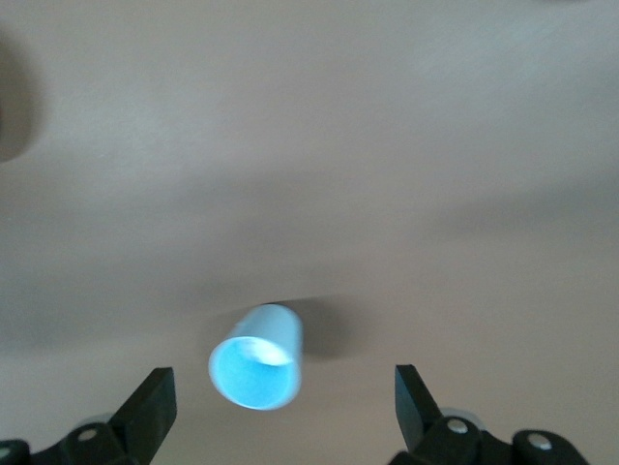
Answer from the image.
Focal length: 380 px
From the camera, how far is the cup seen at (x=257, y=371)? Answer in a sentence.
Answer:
I'd estimate 34.8 cm.
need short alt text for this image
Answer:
Blue cup-like cylinder between black gripper fingers
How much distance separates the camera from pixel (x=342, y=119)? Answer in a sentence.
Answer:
The depth is 33.3 cm.
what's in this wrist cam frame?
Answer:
A light blue, hollow cylindrical object like a cup sits on a plain greyish surface, with two black gripper fingers at the bottom edge.
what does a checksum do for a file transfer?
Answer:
It lets you check that the data arrived without being corrupted.
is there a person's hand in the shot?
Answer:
No, there's no hand in view.
